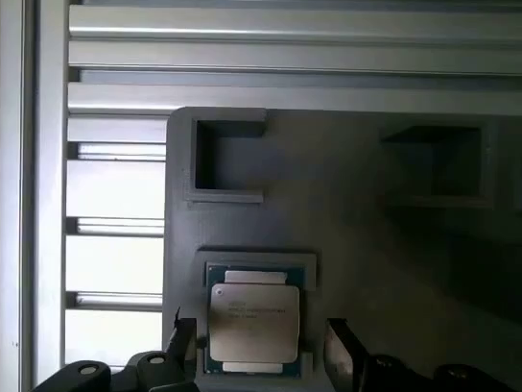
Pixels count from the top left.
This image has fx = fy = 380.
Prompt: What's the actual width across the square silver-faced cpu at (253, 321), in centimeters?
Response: ~4.2 cm

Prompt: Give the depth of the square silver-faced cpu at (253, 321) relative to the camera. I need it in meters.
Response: ~0.179 m

